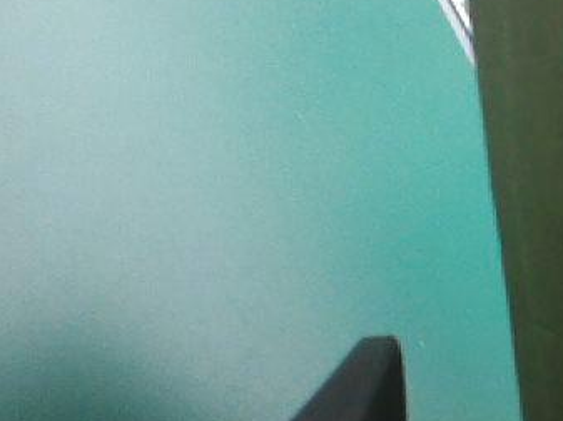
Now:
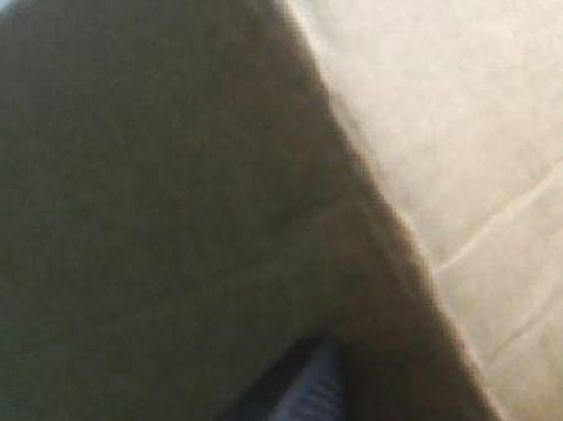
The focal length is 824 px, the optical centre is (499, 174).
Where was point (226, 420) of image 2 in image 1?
on the gripper
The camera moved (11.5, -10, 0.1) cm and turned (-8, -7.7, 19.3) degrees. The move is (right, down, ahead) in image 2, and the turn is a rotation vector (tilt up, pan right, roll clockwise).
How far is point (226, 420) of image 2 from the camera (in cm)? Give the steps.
Same point in image 1: it moves with the camera, so can't triangulate
Estimated depth ~ 9.2 cm
